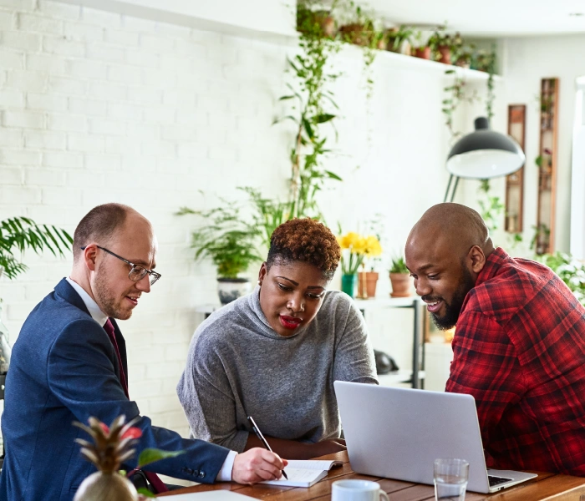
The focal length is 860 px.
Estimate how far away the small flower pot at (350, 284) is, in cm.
489.5
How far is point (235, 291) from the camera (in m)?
4.50
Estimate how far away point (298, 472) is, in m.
2.08
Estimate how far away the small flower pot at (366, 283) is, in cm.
510.5
